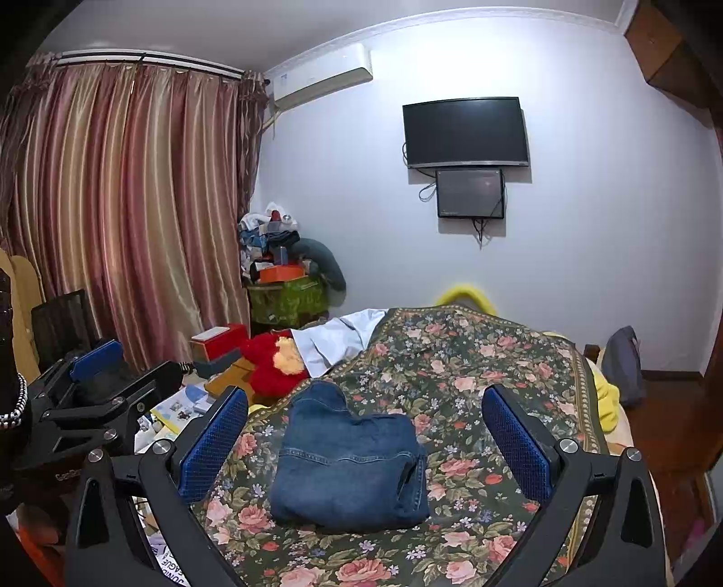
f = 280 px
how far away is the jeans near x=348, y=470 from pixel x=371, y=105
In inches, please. around 80.5 in
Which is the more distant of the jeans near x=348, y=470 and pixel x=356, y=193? pixel x=356, y=193
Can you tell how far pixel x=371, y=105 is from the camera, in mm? around 1578 mm
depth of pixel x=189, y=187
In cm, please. around 155.0 cm
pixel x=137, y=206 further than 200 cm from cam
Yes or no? no
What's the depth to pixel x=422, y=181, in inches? around 63.3 in
